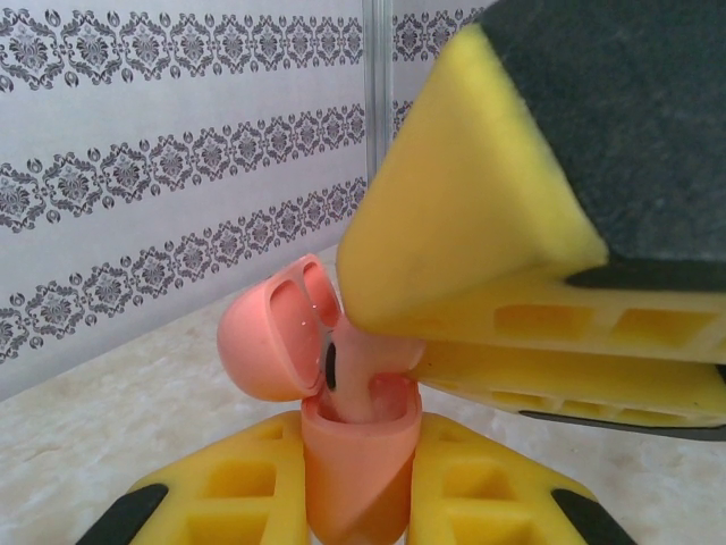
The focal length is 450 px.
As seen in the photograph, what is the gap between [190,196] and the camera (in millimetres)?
602

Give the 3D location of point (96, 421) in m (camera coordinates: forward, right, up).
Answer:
(0.446, -0.261, -0.147)

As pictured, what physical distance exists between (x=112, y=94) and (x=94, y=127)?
43 millimetres

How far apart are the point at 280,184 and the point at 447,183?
0.691 m

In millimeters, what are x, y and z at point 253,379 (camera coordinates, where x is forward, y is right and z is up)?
(73, -17, -17)

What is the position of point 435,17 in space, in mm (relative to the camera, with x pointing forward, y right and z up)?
(697, 125, 407)

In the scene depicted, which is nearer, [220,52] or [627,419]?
[627,419]

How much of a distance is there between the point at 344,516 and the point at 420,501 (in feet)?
0.064

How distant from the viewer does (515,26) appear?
0.165ft

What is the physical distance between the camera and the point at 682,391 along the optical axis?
2.89 inches

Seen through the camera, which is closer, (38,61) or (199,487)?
(199,487)

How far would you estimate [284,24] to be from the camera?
64.1 centimetres

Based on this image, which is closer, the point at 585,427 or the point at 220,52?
the point at 585,427

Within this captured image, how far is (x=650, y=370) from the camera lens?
0.248ft

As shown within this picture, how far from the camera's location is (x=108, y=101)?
19.58 inches

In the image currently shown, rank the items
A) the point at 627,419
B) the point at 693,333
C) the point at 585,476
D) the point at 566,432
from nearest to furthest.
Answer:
the point at 693,333, the point at 627,419, the point at 585,476, the point at 566,432

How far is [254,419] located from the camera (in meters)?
0.441

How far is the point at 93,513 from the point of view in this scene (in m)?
0.355

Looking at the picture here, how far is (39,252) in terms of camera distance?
0.483 metres

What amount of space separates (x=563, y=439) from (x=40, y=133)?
1.959 ft

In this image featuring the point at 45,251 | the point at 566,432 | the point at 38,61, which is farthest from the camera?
the point at 45,251

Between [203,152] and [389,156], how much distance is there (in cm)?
59.9

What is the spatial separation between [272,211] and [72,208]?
29.0cm
